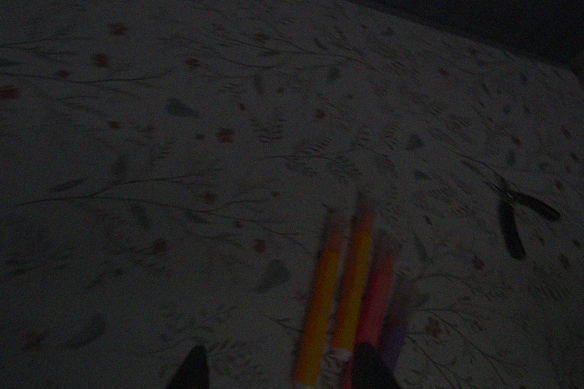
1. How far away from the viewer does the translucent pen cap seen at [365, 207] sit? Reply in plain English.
I'd estimate 13 inches.
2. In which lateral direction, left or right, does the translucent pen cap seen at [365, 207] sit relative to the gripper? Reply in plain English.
That's right.
